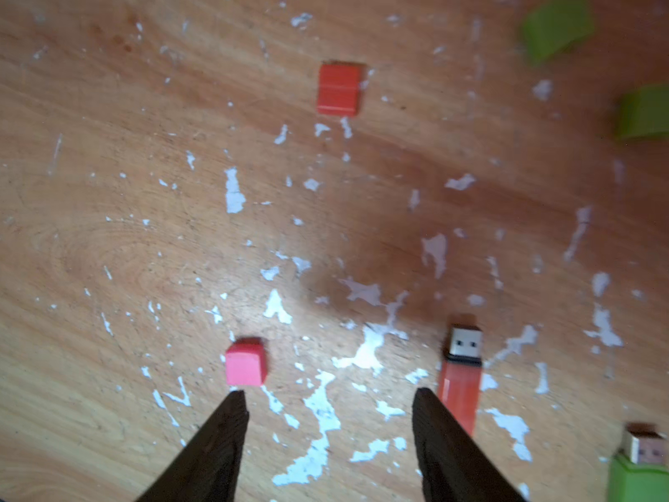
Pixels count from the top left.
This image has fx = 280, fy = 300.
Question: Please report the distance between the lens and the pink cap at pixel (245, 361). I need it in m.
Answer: That's 0.137 metres.

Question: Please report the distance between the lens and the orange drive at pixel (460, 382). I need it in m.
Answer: That's 0.127 metres.

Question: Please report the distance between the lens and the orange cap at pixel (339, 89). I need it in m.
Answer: That's 0.116 metres.

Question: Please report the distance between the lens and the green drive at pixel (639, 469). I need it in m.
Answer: That's 0.126 metres.

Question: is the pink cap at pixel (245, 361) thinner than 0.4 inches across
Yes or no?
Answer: No

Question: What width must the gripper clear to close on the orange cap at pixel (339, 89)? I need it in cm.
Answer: Best guess: 1.7 centimetres.

